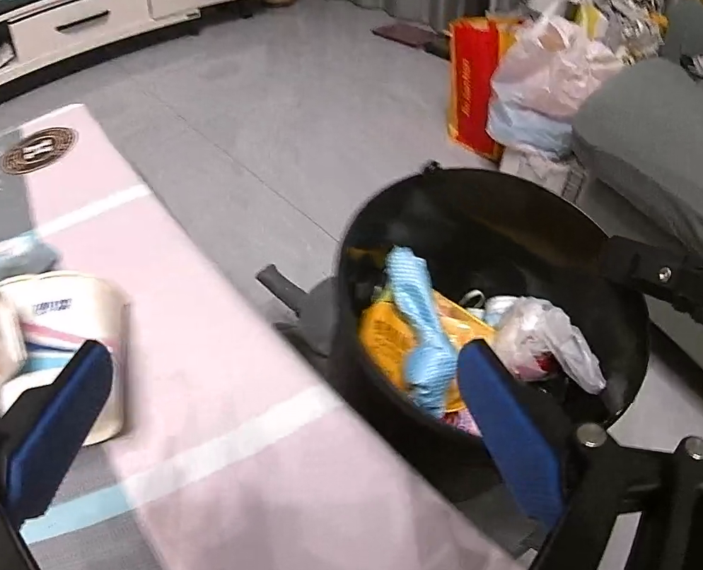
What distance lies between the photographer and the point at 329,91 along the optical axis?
1313mm

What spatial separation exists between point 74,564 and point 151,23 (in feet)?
6.346

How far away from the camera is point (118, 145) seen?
3.422 ft

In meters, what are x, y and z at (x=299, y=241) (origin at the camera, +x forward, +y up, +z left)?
(0.863, 0.086, 0.104)

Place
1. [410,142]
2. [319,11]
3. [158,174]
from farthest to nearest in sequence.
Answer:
[319,11]
[410,142]
[158,174]

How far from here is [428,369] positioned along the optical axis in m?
0.262

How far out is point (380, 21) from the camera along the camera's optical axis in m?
1.903

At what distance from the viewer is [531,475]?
78 mm

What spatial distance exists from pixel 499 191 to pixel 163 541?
1.063 feet

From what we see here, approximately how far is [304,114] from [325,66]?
1.304 feet

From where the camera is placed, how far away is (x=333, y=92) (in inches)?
51.44

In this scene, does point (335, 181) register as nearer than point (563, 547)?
No

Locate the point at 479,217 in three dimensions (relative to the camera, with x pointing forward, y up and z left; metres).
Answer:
(0.351, 0.053, -0.108)

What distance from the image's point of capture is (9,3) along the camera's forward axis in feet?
3.269

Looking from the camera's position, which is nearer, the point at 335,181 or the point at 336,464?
the point at 336,464

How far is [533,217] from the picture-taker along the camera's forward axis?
33.8 centimetres

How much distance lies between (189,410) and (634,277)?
0.206 m
